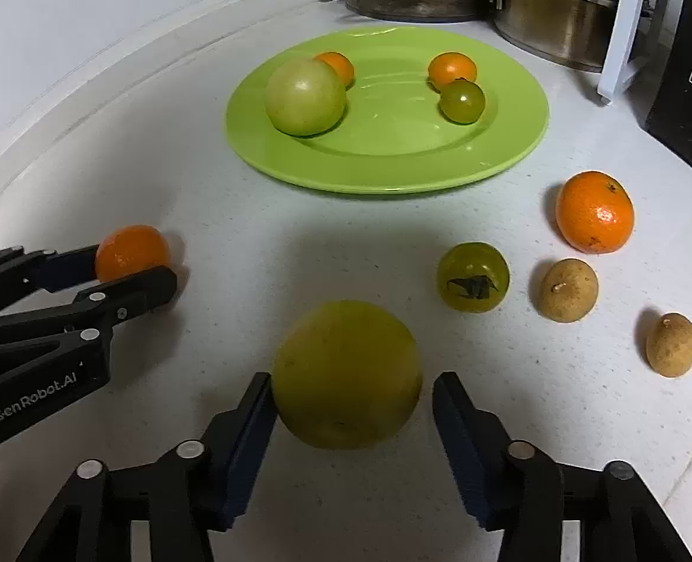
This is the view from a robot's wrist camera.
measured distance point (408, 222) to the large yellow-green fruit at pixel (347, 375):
10 cm
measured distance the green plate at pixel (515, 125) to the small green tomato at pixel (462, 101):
3 cm
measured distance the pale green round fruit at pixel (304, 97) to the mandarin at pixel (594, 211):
16 cm
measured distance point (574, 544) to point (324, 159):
22 cm
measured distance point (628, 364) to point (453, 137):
16 cm
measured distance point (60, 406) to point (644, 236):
27 cm
